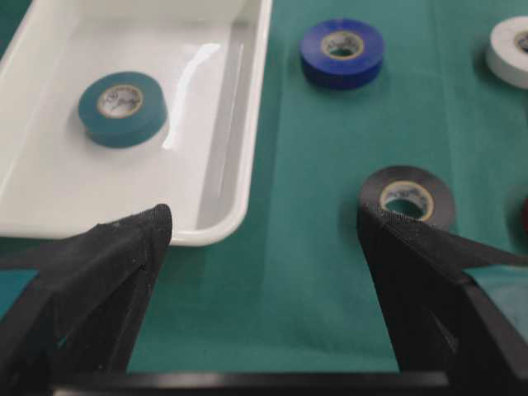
Operator: Say the depth of the teal tape roll seen at (121, 107). (in inches)
Robot: 17.1
Operator: Ignore everything else; how wide is the teal tape roll seen at (121, 107) (inches)?
Robot: 2.7
